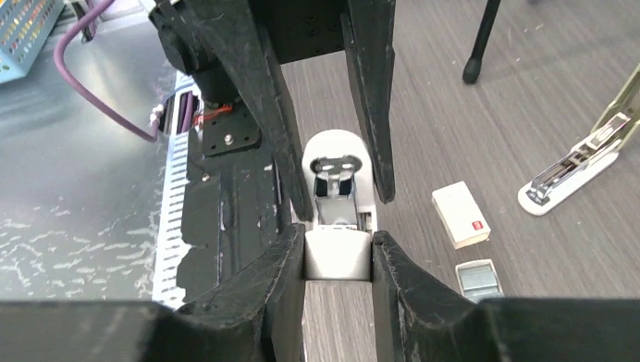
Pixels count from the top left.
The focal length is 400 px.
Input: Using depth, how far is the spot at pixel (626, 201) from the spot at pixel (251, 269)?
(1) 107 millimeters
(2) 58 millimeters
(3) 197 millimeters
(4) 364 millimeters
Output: 4
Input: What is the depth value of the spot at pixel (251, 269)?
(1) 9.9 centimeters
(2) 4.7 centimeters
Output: 1
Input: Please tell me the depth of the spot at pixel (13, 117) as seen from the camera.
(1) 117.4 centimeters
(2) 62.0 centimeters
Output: 2
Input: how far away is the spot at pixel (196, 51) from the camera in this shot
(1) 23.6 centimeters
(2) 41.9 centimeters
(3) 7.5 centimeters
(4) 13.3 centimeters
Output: 2
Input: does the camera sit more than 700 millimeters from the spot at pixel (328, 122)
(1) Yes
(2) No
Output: 2
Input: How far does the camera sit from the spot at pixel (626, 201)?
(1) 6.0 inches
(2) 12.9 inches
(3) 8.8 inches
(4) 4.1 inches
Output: 2
